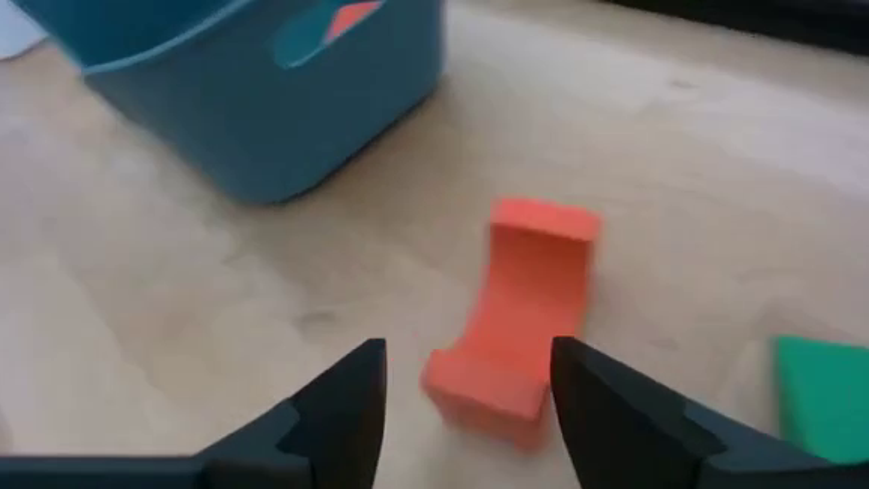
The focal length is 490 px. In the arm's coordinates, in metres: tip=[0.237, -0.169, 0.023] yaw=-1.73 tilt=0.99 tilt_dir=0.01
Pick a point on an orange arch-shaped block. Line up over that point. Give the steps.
Orange arch-shaped block: at (516, 334)
Spot straight below the gripper: (470, 368)
Error right in the picture ≈ 0.011 m
Error up in the picture ≈ 0.016 m
Picture right, in the arm's axes = (cos(yaw), sin(yaw)) = (cos(-1.73), sin(-1.73)) = (-0.159, -0.987)
Picture up, in the arm's axes = (-sin(yaw), cos(yaw)) = (0.987, -0.159)
Move = error right × picture right + error up × picture up = 0.011 × (-0.159, -0.987) + 0.016 × (0.987, -0.159) = (0.014, -0.013) m
Target = tip + move = (0.237, -0.169) + (0.014, -0.013) = (0.251, -0.182) m
Distance to move = √(0.014² + (-0.013)²) = 0.019 m
Lined up to begin with (within 0.02 m)? 0.019 < 0.02, so yes
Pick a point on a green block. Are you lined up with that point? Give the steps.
Green block: at (839, 394)
Spot straight below the gripper: (470, 368)
Error right in the picture ≈ 0.081 m
Error up in the picture ≈ -0.006 m
Picture right, in the arm's axes = (cos(yaw), sin(yaw)) = (cos(-1.73), sin(-1.73)) = (-0.159, -0.987)
Picture up, in the arm's axes = (-sin(yaw), cos(yaw)) = (0.987, -0.159)
Move = error right × picture right + error up × picture up = 0.081 × (-0.159, -0.987) + (-0.006) × (0.987, -0.159) = (-0.019, -0.079) m
Target = tip + move = (0.237, -0.169) + (-0.019, -0.079) = (0.218, -0.248) m
Distance to move = √((-0.019)² + (-0.079)²) = 0.081 m
Lined up (within 0.02 m)? 0.081 ≥ 0.02, so no
